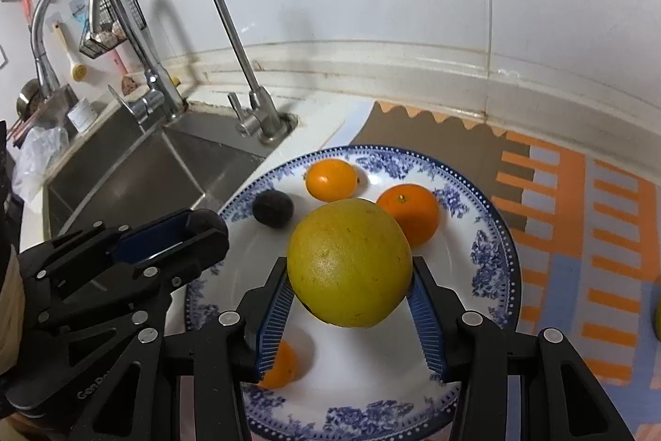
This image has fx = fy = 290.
<question>Estimate how far the plate seen at (367,394) lies from the orange seen at (411,204) in the physical scene.</question>
<answer>10.8 cm</answer>
<question>What width must the gripper clear to close on the yellow-green fruit seen at (349,253)?</question>
<answer>4.5 cm</answer>
<question>Which has more distance from the camera: the plate or the yellow-green fruit seen at (349,253)?</question>
<answer>the plate</answer>
